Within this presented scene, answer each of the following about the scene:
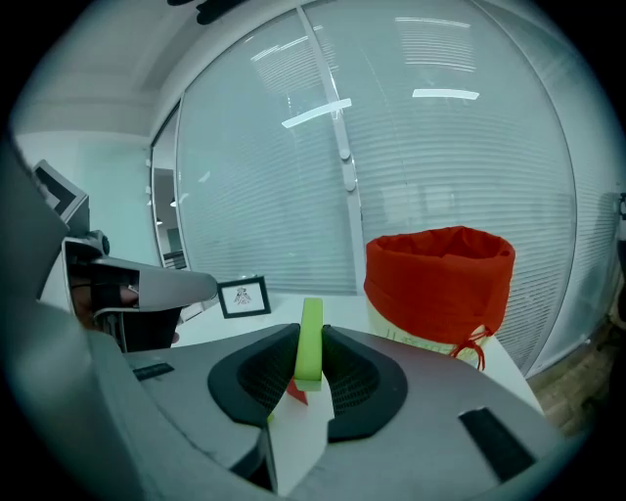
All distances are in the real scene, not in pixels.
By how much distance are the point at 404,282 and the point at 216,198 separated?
0.789 metres

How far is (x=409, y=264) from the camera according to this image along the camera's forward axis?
0.102 meters

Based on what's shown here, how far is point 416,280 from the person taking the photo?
0.098m

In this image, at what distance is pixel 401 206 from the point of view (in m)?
0.371

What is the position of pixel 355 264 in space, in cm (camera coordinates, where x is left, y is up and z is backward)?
(-12.5, -4.6, -43.5)

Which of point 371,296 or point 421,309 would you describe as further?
point 371,296

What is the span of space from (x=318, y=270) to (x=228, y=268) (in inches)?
18.72

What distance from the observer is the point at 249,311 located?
0.384 metres

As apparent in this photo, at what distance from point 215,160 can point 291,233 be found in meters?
0.549

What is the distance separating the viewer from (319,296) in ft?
1.488

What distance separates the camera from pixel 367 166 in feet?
1.244

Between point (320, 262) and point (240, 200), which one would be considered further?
point (240, 200)

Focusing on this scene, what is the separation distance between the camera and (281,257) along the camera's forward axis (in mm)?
548

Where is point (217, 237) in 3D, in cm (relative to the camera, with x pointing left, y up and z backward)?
(48.1, 6.2, -65.8)

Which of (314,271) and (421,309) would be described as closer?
(421,309)

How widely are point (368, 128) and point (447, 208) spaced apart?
1.068 feet

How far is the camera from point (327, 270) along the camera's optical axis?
495 millimetres
